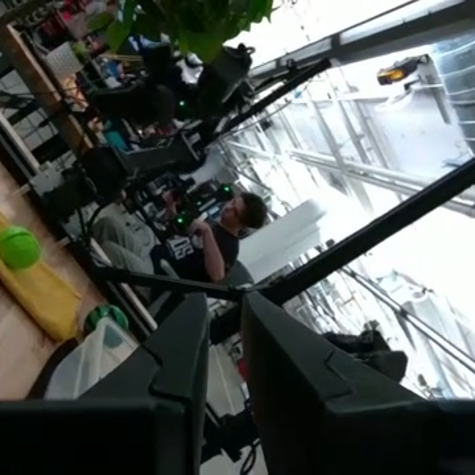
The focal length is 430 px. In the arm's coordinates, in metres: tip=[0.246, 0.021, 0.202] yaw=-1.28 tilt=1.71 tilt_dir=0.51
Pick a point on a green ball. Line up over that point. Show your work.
Green ball: at (19, 246)
Going straight down, the gripper lands: left of the picture
Error right in the picture ≈ -0.099 m (as if seen from straight overhead; perspective puts the point's pixel right of the landing spot)
Error up in the picture ≈ 0.387 m
Picture right, in the arm's axes = (cos(yaw), sin(yaw)) = (cos(-1.28), sin(-1.28)) = (0.287, -0.958)
Picture up, in the arm's axes = (-sin(yaw), cos(yaw)) = (0.958, 0.287)
Move = error right * picture right + error up * picture up = -0.099 * (0.287, -0.958) + 0.387 * (0.958, 0.287) = (0.342, 0.206) m
Target = tip + move = (0.246, 0.021) + (0.342, 0.206) = (0.588, 0.227) m
Length of the move = sqrt(0.342^2 + 0.206^2) = 0.399 m
Lined up before moving (within 0.02 m)? 0.399 >= 0.02, so no
